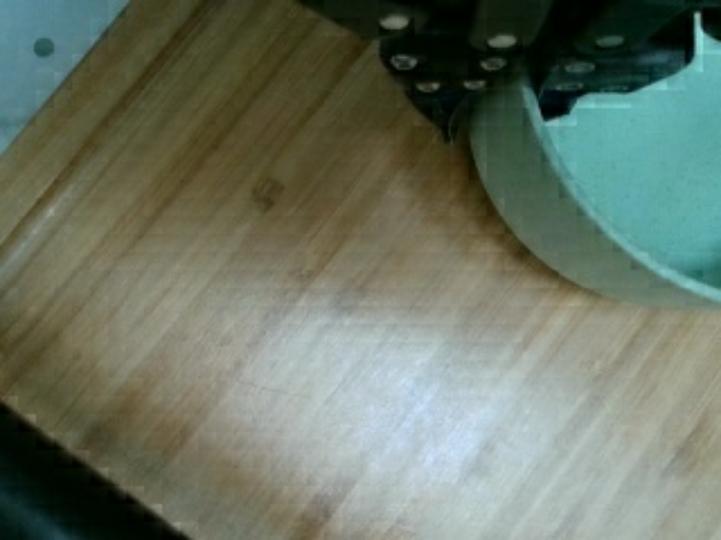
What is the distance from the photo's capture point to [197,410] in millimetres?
187

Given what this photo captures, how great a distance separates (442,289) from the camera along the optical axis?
196 millimetres

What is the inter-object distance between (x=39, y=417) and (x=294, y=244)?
0.08 metres

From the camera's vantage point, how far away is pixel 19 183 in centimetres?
18.6

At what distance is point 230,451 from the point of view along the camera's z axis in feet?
0.61

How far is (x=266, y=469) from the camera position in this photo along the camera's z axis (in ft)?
0.62

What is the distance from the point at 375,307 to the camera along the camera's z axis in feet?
0.64

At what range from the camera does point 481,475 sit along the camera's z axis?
0.19 metres

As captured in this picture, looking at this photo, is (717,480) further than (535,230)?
Yes

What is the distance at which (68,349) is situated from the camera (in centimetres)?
18.5

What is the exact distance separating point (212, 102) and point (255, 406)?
8.5cm

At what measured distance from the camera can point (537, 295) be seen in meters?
0.20

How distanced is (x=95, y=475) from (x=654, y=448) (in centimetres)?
15.0

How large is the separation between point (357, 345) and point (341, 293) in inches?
0.59

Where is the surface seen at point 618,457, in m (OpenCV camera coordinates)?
(0.072, 0.052, 0.197)

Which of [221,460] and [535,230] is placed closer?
[535,230]

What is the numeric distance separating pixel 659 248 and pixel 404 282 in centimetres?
6.9

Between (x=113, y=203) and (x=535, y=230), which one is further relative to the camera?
(x=113, y=203)

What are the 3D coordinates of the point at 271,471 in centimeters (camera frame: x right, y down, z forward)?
(-2.4, 5.5, 18.8)

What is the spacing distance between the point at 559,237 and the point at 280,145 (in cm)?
8.2

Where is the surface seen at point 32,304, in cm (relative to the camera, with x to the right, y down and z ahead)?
(-8.7, 0.9, 18.4)
